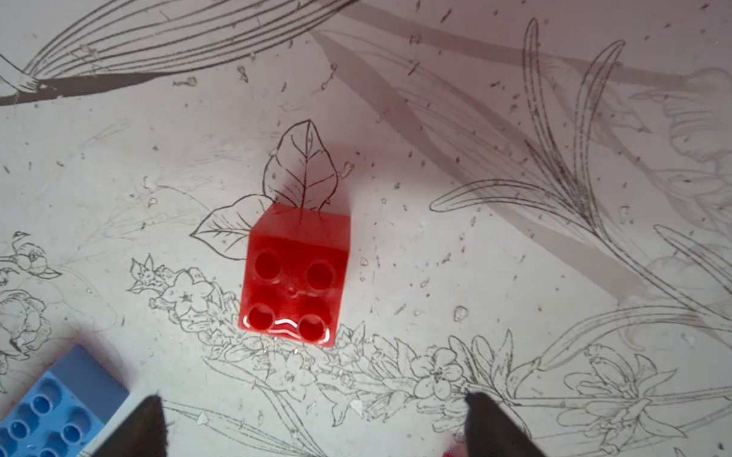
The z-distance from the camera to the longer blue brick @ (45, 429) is 0.16 metres.
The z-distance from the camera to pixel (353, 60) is 0.15 metres.
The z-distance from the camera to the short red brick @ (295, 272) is 0.13 metres.
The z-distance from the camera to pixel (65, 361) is 0.16 metres.
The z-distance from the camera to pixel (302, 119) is 0.15 metres.
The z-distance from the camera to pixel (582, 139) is 0.16 metres.
